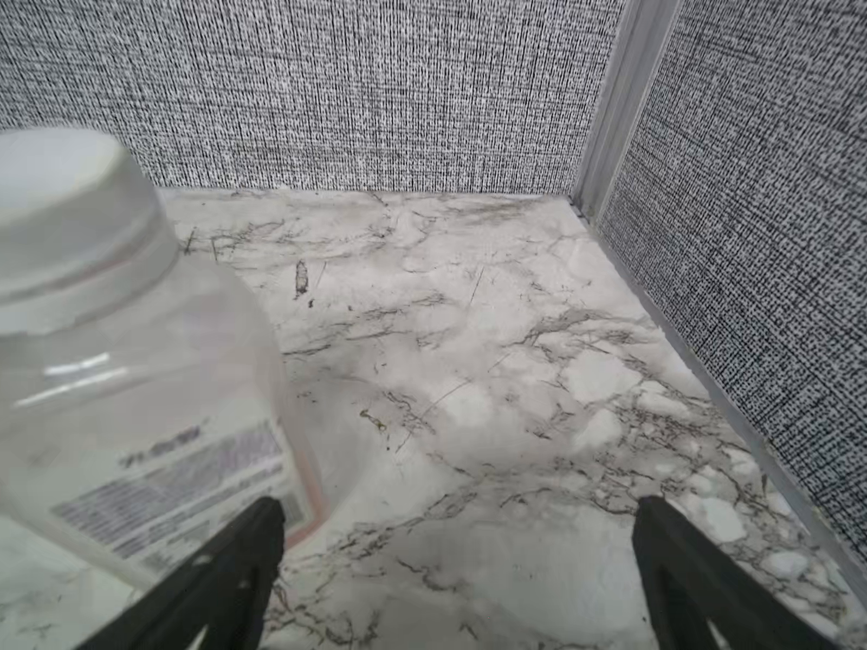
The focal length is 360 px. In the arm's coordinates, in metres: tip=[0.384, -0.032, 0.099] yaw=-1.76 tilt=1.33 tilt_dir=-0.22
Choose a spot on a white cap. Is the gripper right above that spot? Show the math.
White cap: pixel (68, 240)
Spot straight below the gripper: (446, 619)
Gap right in the picture ≈ -0.077 m
Gap up in the picture ≈ 0.017 m
Picture right, in the arm's axes = (cos(yaw), sin(yaw)) = (cos(-1.76), sin(-1.76)) = (-0.188, -0.982)
Picture up, in the arm's axes = (-sin(yaw), cos(yaw)) = (0.982, -0.188)
Move = gap right × picture right + gap up × picture up = -0.077 × (-0.188, -0.982) + 0.017 × (0.982, -0.188) = (0.031, 0.072) m
Goal = tip + move = (0.384, -0.032) + (0.031, 0.072) = (0.415, 0.040) m
Distance to move = √(0.031² + 0.072²) = 0.078 m
Lined up (within 0.02 m)? 0.078 ≥ 0.02, so no
